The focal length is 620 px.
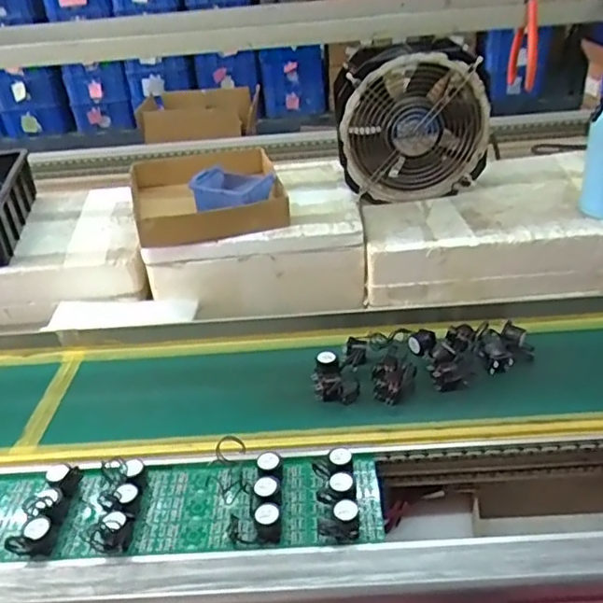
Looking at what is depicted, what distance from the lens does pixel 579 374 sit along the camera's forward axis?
0.692 meters

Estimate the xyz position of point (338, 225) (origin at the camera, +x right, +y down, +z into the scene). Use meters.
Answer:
(0.051, -0.106, 0.865)

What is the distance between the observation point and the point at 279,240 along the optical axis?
2.823 ft

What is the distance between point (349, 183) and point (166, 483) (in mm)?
524

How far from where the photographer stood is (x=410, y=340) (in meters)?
0.732

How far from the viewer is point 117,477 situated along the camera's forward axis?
59.0cm

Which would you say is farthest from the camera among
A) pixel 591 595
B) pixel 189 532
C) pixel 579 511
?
pixel 579 511

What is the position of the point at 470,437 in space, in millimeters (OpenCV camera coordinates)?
(168, 135, 620)

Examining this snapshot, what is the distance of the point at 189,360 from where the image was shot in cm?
77.9

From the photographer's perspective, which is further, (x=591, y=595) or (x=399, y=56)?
(x=399, y=56)

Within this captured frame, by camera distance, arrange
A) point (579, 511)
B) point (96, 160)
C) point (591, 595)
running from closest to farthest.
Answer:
point (591, 595), point (579, 511), point (96, 160)

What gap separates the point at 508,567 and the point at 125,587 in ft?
1.020

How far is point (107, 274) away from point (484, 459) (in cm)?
56.8

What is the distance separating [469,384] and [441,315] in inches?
4.51

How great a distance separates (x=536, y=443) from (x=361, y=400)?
7.01 inches

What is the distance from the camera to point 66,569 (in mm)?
528

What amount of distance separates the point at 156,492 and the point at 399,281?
1.430 ft

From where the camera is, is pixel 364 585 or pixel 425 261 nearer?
pixel 364 585

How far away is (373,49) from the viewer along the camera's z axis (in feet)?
2.752

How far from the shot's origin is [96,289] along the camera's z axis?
0.905 meters

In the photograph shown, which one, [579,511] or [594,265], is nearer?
[579,511]

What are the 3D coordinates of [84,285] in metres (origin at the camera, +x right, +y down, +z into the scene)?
(-0.313, -0.024, 0.898)

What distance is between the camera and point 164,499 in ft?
1.964
